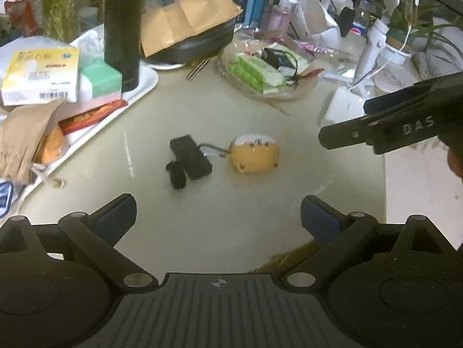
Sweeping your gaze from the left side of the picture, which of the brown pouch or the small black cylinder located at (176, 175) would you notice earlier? The brown pouch.
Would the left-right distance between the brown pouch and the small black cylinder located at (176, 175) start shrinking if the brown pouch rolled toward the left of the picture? No.
